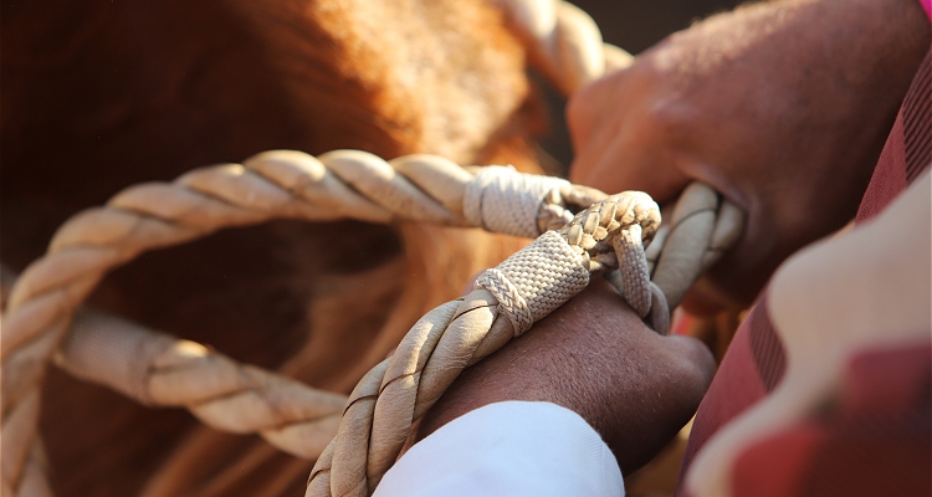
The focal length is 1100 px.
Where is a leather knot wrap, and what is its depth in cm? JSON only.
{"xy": [536, 280], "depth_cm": 43.1}
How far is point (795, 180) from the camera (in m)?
0.550
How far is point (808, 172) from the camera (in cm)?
54.6
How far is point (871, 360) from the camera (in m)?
0.276
